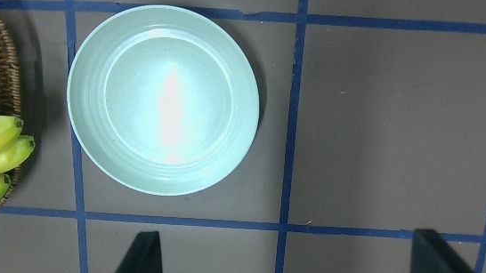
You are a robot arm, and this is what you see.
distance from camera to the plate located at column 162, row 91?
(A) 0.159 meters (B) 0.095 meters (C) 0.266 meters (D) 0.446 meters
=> (D)
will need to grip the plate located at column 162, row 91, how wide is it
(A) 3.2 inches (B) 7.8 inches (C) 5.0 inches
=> (B)
